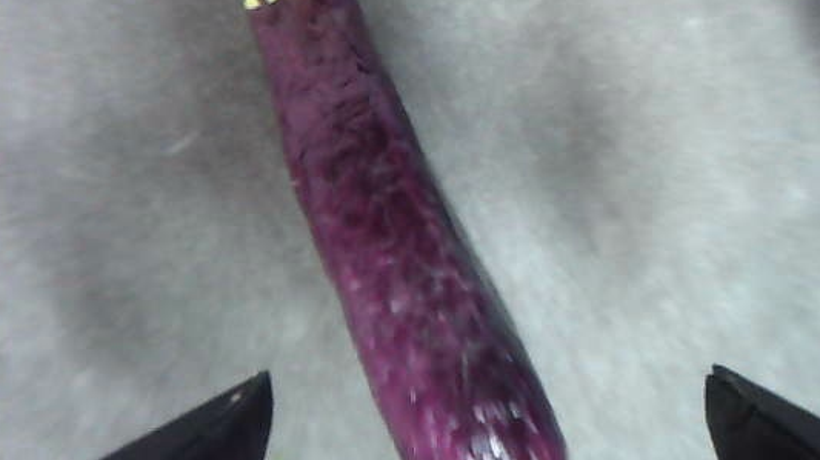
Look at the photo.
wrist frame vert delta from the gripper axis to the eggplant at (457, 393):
down 2.0 cm
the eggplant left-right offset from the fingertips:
left 0.8 cm
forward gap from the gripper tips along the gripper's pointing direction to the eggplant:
3.2 cm
